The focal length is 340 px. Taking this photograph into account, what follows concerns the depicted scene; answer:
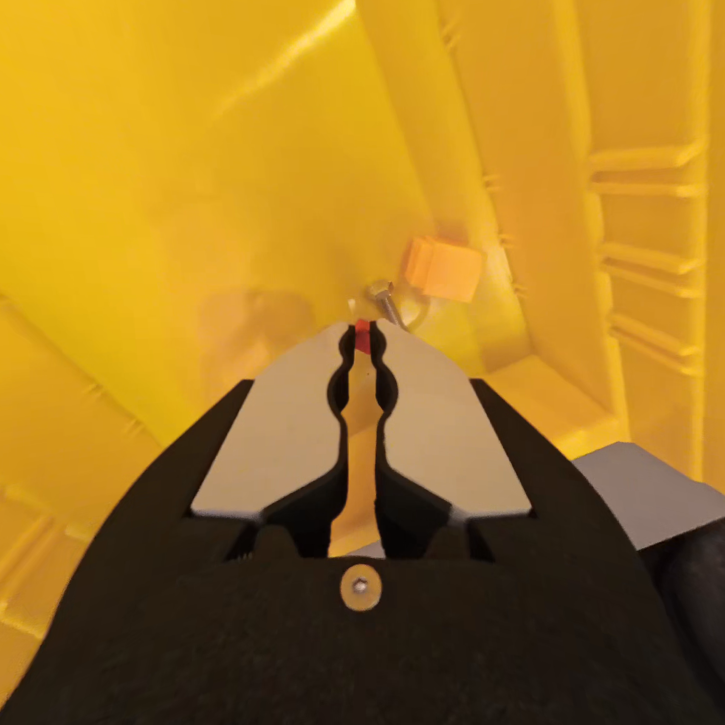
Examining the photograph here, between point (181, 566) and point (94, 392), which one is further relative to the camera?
point (94, 392)

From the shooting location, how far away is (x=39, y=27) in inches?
3.80

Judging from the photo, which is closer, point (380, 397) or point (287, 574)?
point (287, 574)

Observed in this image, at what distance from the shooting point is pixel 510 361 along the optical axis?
0.169 m

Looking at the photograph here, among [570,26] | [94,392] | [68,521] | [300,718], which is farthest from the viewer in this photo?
[94,392]

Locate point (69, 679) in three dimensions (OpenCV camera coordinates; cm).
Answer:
(-3.7, 4.0, 4.6)

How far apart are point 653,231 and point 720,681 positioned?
0.478m

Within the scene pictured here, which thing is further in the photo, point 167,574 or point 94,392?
point 94,392

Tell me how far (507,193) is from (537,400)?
0.086 metres

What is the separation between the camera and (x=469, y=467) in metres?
0.071

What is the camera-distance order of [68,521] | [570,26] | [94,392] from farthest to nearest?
[94,392]
[68,521]
[570,26]

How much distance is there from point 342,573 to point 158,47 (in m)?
0.149

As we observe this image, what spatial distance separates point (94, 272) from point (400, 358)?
12.0cm

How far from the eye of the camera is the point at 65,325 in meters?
0.138

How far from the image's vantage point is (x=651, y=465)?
0.732ft

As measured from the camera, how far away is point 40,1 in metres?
0.094

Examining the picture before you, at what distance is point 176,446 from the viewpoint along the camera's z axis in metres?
0.077

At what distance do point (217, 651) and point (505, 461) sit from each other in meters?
0.058

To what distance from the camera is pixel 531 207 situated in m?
0.110

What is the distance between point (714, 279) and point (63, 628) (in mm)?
129

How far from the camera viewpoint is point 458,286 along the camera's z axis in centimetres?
12.8

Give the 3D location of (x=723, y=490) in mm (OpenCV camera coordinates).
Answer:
(105, 37, 99)

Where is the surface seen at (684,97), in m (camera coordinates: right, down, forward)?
(0.057, -0.047, 0.058)
